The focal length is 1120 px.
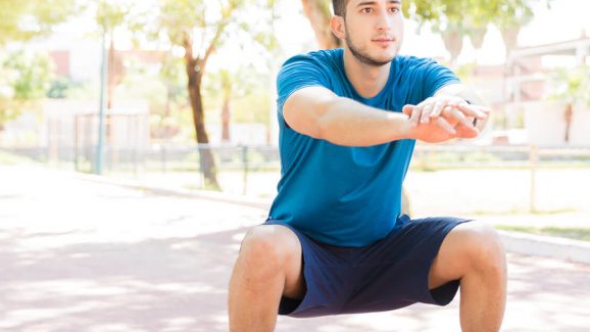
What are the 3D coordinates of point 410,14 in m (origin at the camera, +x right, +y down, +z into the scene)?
(1.63, -2.13, 15.76)

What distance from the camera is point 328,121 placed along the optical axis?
3.59 meters

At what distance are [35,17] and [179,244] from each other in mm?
17134

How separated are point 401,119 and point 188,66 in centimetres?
2408

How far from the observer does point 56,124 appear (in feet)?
150

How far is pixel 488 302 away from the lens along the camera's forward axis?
4010 mm

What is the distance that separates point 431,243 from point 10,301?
469cm

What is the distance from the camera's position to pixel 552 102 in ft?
237

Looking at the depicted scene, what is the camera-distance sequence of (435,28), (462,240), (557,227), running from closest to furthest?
1. (462,240)
2. (557,227)
3. (435,28)

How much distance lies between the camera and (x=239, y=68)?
39923 millimetres

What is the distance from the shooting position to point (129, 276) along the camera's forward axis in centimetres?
946

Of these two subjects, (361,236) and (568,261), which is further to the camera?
(568,261)

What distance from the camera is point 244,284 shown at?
12.6 ft

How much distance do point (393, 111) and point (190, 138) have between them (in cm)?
7059

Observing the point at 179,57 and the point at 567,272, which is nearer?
the point at 567,272

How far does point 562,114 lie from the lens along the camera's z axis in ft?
238

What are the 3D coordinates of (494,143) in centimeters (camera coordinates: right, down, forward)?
(1374, -155, 7665)

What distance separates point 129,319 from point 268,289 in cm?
344

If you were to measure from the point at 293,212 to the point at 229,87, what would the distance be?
3076 centimetres

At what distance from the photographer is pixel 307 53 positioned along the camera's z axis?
410 cm

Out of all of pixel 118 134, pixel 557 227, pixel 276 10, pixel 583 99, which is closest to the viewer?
pixel 557 227

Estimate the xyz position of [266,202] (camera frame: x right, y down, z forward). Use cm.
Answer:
(-45, 59, 1822)

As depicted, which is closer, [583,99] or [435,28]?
[435,28]
